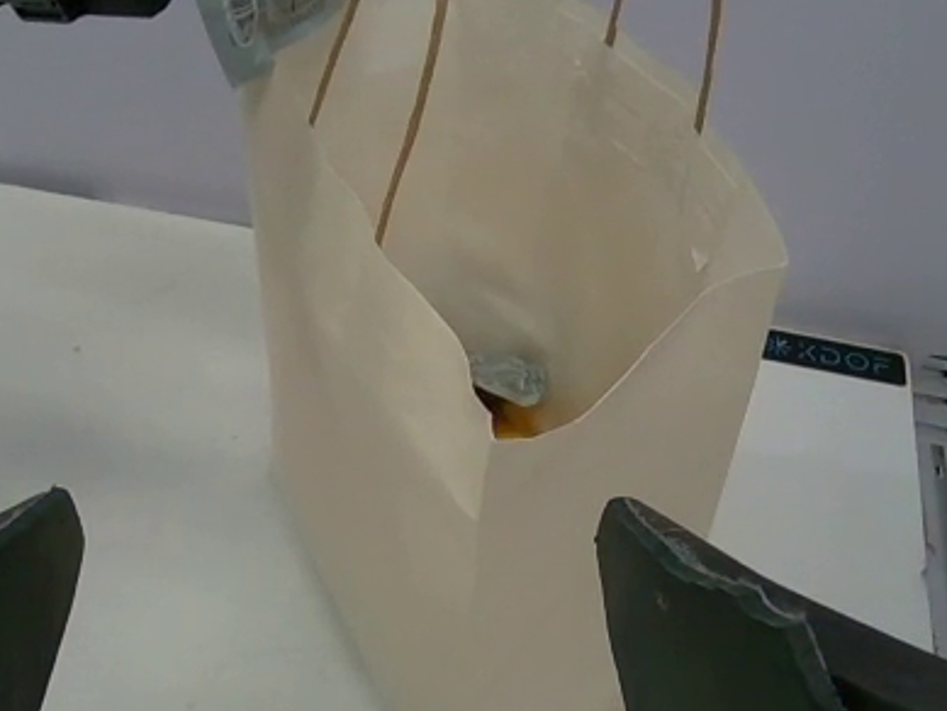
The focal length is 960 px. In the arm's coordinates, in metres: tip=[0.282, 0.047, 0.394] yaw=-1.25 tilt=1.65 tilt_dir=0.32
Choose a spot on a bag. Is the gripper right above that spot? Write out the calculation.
Bag: pixel (585, 234)
Going straight down, the gripper lands: below the image
Offset right in the image: about 0.102 m
Offset up in the image: about 0.297 m
Image right, in the arm's axes = (cos(yaw), sin(yaw)) = (cos(-1.25), sin(-1.25)) = (0.315, -0.949)
Image up, in the arm's axes = (-sin(yaw), cos(yaw)) = (0.949, 0.315)
Move = offset right * image right + offset up * image up = 0.102 * (0.315, -0.949) + 0.297 * (0.949, 0.315) = (0.314, -0.003) m
Target = tip + move = (0.282, 0.047) + (0.314, -0.003) = (0.596, 0.044) m
Distance to move = sqrt(0.314^2 + (-0.003)^2) = 0.314 m
Lined up (within 0.02 m)? 0.314 >= 0.02, so no
